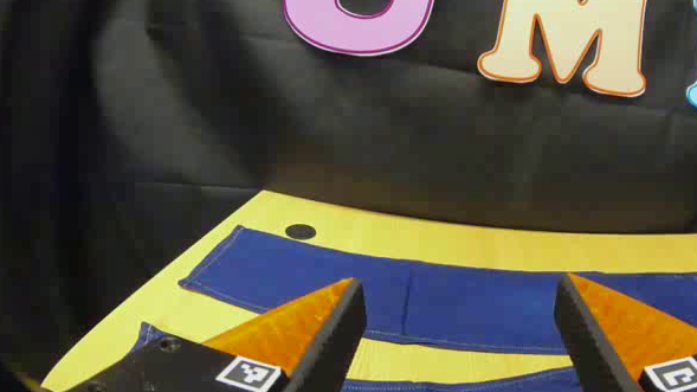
Q: How far is the yellow wooden table at (490, 242) from where the picture was taken (cm)?
A: 64.7 centimeters.
Q: how far past the spot at (503, 323) is the spot at (279, 72), depth-wise
Use cm.
A: 21.1 centimeters.
Q: Tell me the distance between the camera and the spot at (552, 57). Use cm.
A: 51.4 centimeters.
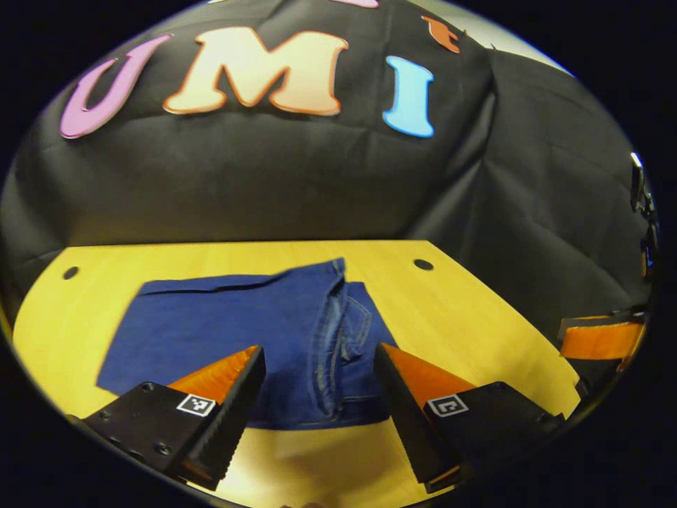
Q: How far is the spot at (443, 377) from where the picture was taken (cm)?
A: 9.1 centimeters.
Q: Tell me the distance between the camera and the wooden table at (472, 317). Use cm.
A: 32.2 centimeters.
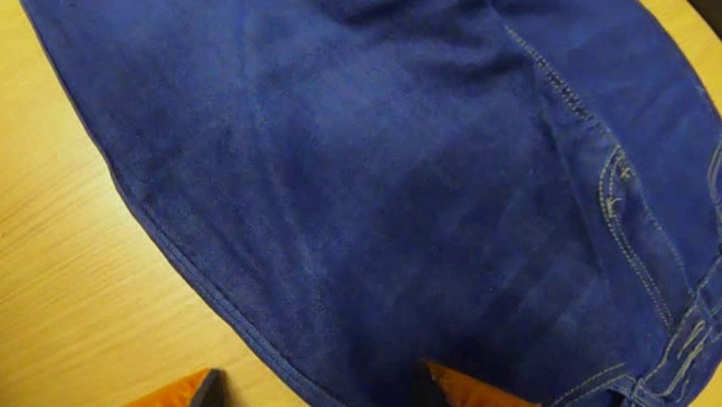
Q: How far is the jeans at (386, 123) from where the picture was taken (cm)?
A: 14.9 centimeters.
Q: Tell me the distance between the camera and the worktop at (19, 245). Use cm.
A: 12.2 centimeters.
